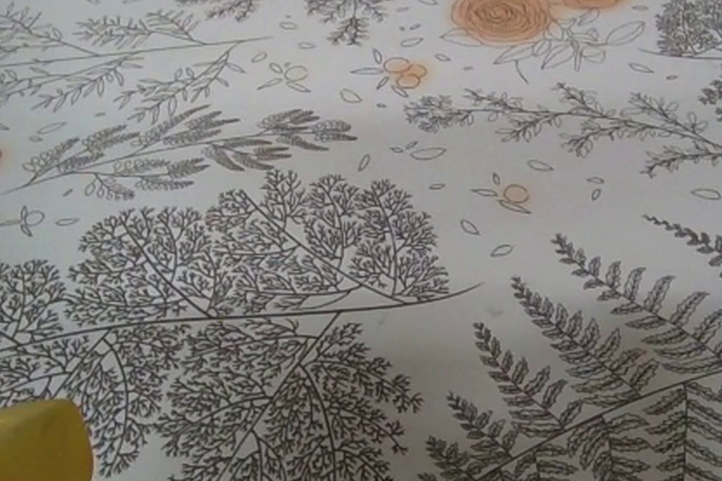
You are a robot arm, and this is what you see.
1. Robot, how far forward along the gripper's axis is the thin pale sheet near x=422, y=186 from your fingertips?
11.9 centimeters
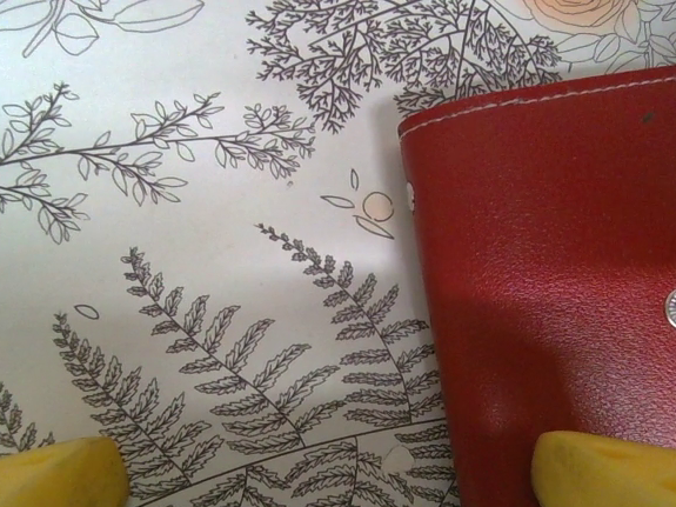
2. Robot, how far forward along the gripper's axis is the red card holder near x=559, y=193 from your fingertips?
2.3 centimeters
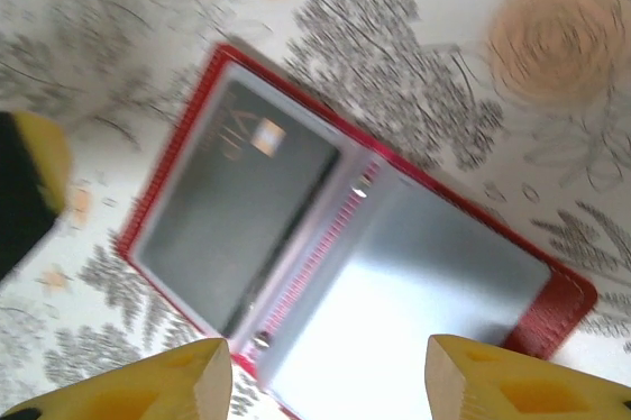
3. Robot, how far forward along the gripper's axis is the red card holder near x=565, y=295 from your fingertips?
3.6 centimeters
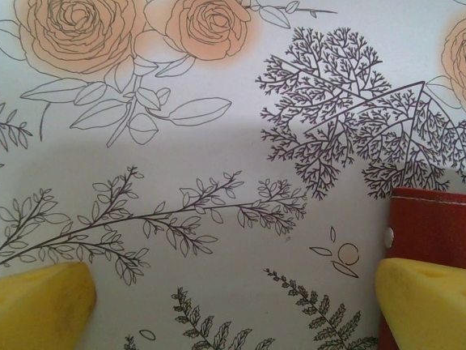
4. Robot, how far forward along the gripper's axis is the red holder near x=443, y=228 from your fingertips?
0.6 centimeters
